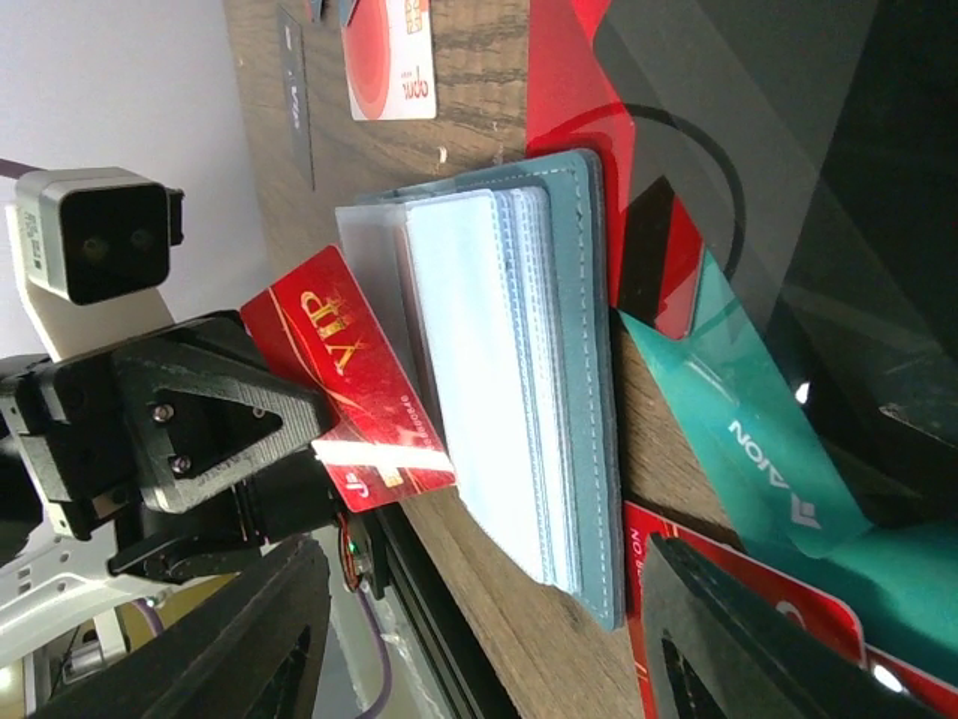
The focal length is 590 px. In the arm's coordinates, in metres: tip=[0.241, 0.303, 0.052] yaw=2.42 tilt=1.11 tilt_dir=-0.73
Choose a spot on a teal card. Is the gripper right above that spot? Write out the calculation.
Teal card: pixel (749, 450)
Spot straight below the gripper: (674, 500)
Gap right in the picture ~ 0.015 m
Gap up in the picture ~ 0.021 m
Picture right, in the arm's axes = (cos(yaw), sin(yaw)) = (cos(2.42), sin(2.42)) = (-0.751, 0.661)
Picture up, in the arm's axes = (-sin(yaw), cos(yaw)) = (-0.661, -0.751)
Move = gap right * picture right + gap up * picture up = 0.015 * (-0.751, 0.661) + 0.021 * (-0.661, -0.751) = (-0.025, -0.006) m
Target = tip + move = (0.241, 0.303) + (-0.025, -0.006) = (0.216, 0.297) m
Distance to move = sqrt((-0.025)**2 + (-0.006)**2) = 0.026 m
Lined up (within 0.02 m)? 0.026 >= 0.02, so no
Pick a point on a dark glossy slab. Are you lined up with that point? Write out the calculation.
Dark glossy slab: pixel (809, 180)
Spot straight below the gripper: (674, 500)
Gap right in the picture ~ 0.017 m
Gap up in the picture ~ 0.061 m
Picture right, in the arm's axes = (cos(yaw), sin(yaw)) = (cos(2.42), sin(2.42)) = (-0.751, 0.661)
Picture up, in the arm's axes = (-sin(yaw), cos(yaw)) = (-0.661, -0.751)
Move = gap right * picture right + gap up * picture up = 0.017 * (-0.751, 0.661) + 0.061 * (-0.661, -0.751) = (-0.053, -0.035) m
Target = tip + move = (0.241, 0.303) + (-0.053, -0.035) = (0.188, 0.268) m
Distance to move = sqrt((-0.053)**2 + (-0.035)**2) = 0.064 m
Lined up (within 0.02 m)? 0.064 >= 0.02, so no
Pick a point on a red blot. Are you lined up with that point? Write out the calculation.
Red blot: pixel (382, 53)
Spot straight below the gripper: (674, 500)
Gap right in the picture ~ -0.144 m
Gap up in the picture ~ 0.083 m
Picture right, in the arm's axes = (cos(yaw), sin(yaw)) = (cos(2.42), sin(2.42)) = (-0.751, 0.661)
Picture up, in the arm's axes = (-sin(yaw), cos(yaw)) = (-0.661, -0.751)
Move = gap right * picture right + gap up * picture up = -0.144 * (-0.751, 0.661) + 0.083 * (-0.661, -0.751) = (0.053, -0.158) m
Target = tip + move = (0.241, 0.303) + (0.053, -0.158) = (0.294, 0.145) m
Distance to move = sqrt(0.053**2 + (-0.158)**2) = 0.167 m
Lined up (within 0.02 m)? 0.167 >= 0.02, so no
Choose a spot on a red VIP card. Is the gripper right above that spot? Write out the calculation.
Red VIP card: pixel (352, 367)
Spot straight below the gripper: (674, 500)
Gap right in the picture ~ -0.111 m
Gap up in the picture ~ -0.012 m, after correcting for the viewing angle (in raw pixels, the point is above the landing spot)
Picture right, in the arm's axes = (cos(yaw), sin(yaw)) = (cos(2.42), sin(2.42)) = (-0.751, 0.661)
Picture up, in the arm's axes = (-sin(yaw), cos(yaw)) = (-0.661, -0.751)
Move = gap right * picture right + gap up * picture up = -0.111 * (-0.751, 0.661) + (-0.012) * (-0.661, -0.751) = (0.091, -0.064) m
Target = tip + move = (0.241, 0.303) + (0.091, -0.064) = (0.332, 0.239) m
Distance to move = sqrt(0.091**2 + (-0.064)**2) = 0.111 m
Lined up (within 0.02 m)? 0.111 >= 0.02, so no
